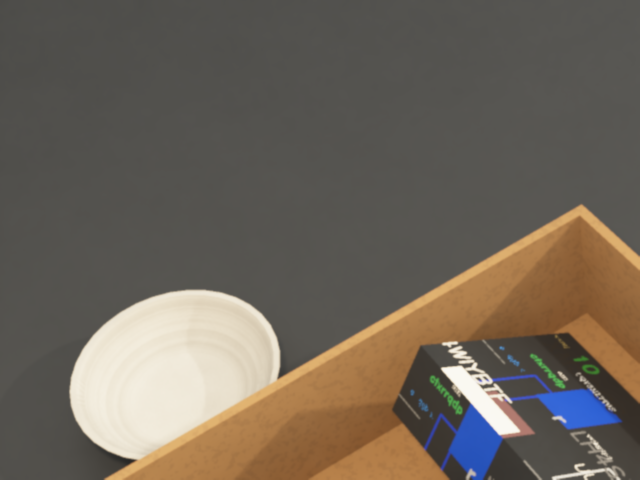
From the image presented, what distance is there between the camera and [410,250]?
854 millimetres

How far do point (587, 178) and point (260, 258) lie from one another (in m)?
0.184

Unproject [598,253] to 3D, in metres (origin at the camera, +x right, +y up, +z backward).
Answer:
(0.132, -0.006, -0.752)

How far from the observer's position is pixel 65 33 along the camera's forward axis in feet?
3.401

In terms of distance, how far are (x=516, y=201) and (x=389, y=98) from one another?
11.8 centimetres

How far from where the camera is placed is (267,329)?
0.801 meters

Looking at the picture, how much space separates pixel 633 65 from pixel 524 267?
0.736 feet

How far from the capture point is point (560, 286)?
77.5cm

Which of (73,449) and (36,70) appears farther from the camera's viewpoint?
(36,70)

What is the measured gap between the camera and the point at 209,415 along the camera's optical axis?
79.6 cm

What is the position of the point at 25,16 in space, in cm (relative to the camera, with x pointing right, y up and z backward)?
(-19.6, 14.9, -105.7)

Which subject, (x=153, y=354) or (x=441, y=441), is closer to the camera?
(x=441, y=441)

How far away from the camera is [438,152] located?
2.959ft

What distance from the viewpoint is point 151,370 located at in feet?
2.699

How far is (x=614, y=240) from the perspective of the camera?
28.92 inches

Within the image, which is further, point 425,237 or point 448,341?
point 425,237

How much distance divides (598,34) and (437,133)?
0.121 m
